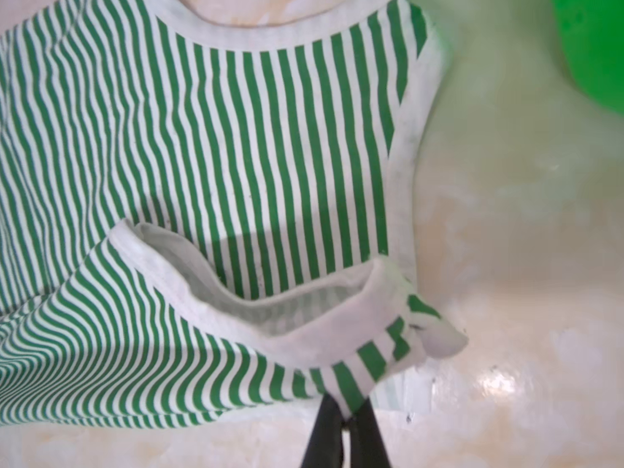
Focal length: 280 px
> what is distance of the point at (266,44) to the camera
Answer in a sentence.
It's 144 millimeters away.
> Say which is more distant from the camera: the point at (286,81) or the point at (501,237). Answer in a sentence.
I think the point at (286,81).
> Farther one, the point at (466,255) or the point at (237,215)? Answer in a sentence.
It's the point at (237,215).
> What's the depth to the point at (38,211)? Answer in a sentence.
Its depth is about 210 millimeters.
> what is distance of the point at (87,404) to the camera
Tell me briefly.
202 millimeters, roughly.
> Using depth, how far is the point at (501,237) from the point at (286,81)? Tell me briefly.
122 millimeters or so.
